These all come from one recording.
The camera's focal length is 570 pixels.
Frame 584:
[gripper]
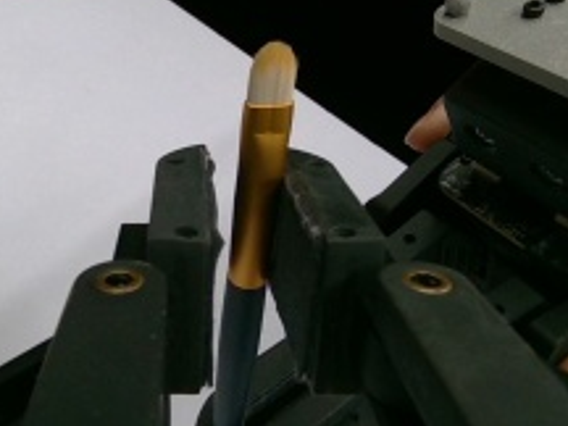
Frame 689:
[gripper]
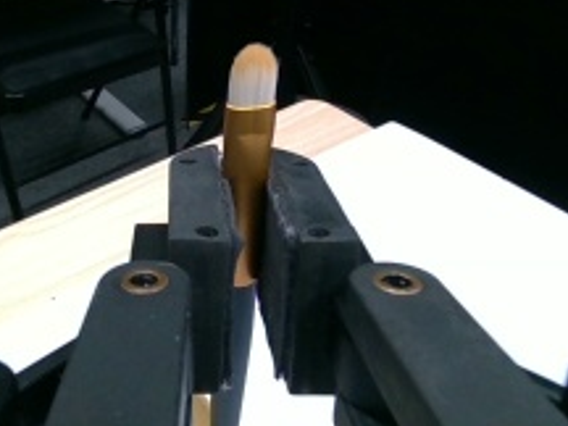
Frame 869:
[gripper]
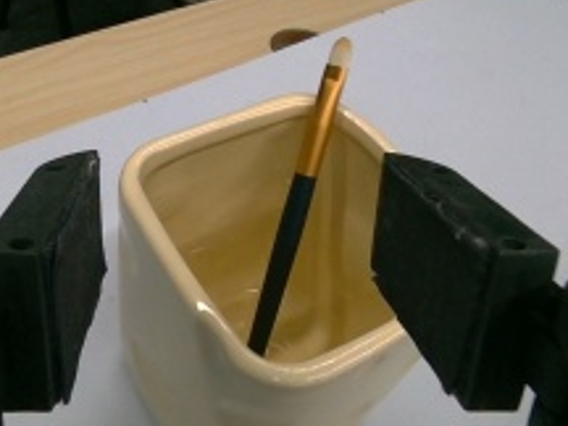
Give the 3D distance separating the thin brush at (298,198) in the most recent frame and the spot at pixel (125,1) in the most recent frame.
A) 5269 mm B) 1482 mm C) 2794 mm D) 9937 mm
B)
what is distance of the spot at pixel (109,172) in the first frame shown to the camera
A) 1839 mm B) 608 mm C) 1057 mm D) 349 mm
D)
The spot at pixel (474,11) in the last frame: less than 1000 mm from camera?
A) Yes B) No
A)
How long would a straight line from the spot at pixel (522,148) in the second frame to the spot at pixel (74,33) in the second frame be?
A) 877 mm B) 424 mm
A)
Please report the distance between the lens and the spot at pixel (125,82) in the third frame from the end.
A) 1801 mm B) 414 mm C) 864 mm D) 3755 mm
B)
